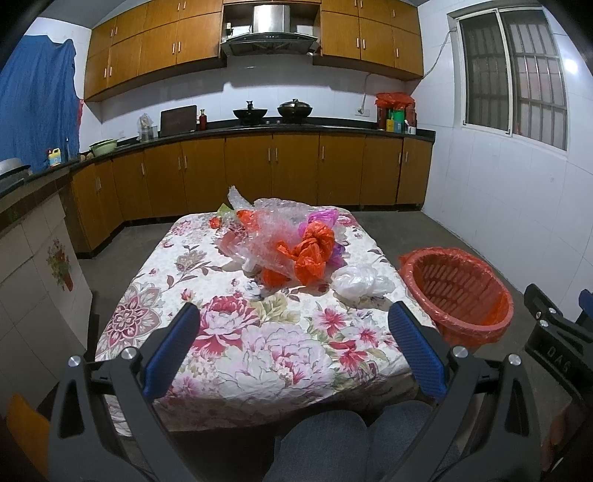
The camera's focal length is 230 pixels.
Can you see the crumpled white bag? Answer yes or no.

Yes

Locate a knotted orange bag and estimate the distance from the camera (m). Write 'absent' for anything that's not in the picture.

<309, 252>, 0.37 m

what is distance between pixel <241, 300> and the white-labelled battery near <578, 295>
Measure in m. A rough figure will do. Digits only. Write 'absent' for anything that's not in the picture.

absent

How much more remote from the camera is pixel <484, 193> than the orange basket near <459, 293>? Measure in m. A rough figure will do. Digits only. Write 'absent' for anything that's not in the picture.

0.78

